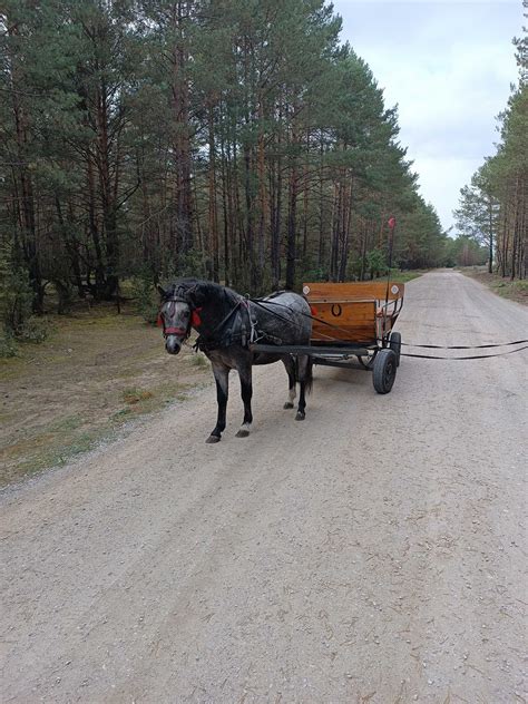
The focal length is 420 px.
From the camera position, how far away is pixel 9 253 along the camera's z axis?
471 inches

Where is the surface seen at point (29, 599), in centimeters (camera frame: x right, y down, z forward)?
(-143, 151, 258)

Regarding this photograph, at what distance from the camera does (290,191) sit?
24812 mm

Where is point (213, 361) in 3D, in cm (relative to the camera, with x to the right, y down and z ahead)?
(-59, 11, 495)

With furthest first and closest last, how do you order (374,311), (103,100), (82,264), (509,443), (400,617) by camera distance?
(82,264) > (103,100) > (374,311) > (509,443) > (400,617)

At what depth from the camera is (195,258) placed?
1446 centimetres

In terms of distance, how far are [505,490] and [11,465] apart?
16.0 feet

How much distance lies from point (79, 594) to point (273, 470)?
197 cm

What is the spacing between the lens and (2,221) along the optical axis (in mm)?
16094

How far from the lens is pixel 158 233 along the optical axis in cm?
2848

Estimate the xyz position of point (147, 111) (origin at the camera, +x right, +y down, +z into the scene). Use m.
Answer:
(-4.24, -8.74, 15.42)

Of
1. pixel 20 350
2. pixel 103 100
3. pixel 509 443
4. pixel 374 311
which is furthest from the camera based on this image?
pixel 103 100

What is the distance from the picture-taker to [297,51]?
16.9 meters

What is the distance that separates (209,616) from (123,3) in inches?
717

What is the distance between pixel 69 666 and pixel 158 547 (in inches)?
37.5

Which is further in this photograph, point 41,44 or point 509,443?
point 41,44

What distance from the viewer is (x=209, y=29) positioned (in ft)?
46.5

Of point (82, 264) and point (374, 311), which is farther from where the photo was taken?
point (82, 264)

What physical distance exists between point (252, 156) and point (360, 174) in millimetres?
6030

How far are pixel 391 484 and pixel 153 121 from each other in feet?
56.8

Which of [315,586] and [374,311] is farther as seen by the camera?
[374,311]

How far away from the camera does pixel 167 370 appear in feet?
28.8

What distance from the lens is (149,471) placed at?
421 cm
